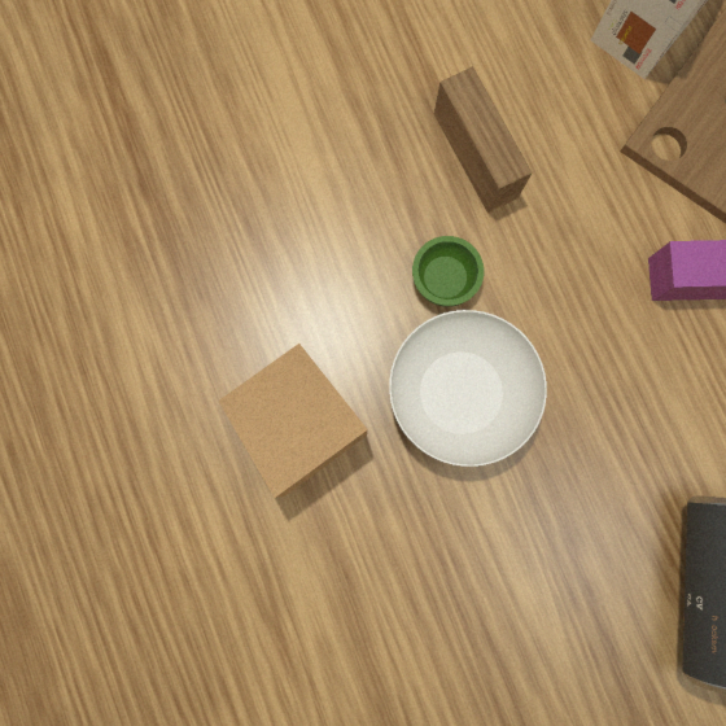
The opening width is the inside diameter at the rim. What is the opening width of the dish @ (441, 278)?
Approx. 44 mm
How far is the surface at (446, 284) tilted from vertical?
Approx. 90 degrees
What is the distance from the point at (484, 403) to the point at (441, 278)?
Approx. 100 mm
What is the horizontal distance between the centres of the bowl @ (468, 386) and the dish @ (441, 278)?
Approx. 88 mm
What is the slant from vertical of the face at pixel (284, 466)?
Approx. 51 degrees
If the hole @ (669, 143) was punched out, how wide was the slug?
Approx. 27 mm
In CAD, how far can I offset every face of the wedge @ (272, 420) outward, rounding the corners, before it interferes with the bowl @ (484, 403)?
Approx. 22 mm
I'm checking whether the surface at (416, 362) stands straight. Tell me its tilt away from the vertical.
Approx. 45 degrees
